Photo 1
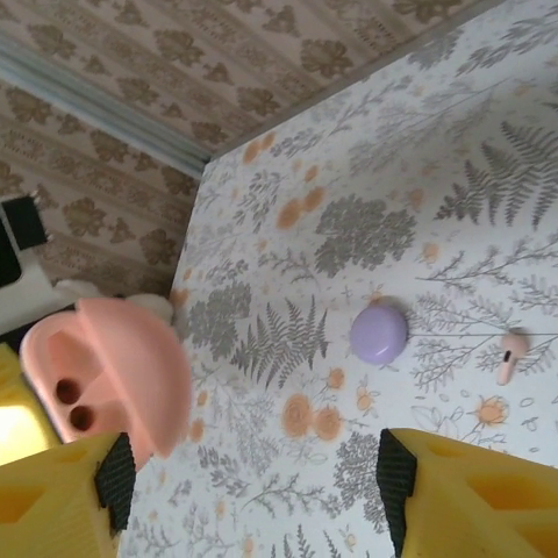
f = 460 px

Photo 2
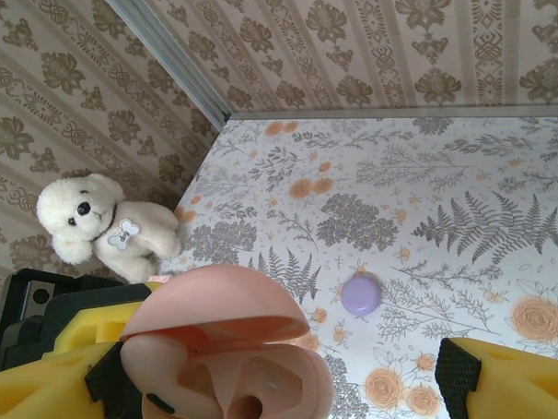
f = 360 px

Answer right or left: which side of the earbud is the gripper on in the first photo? Left
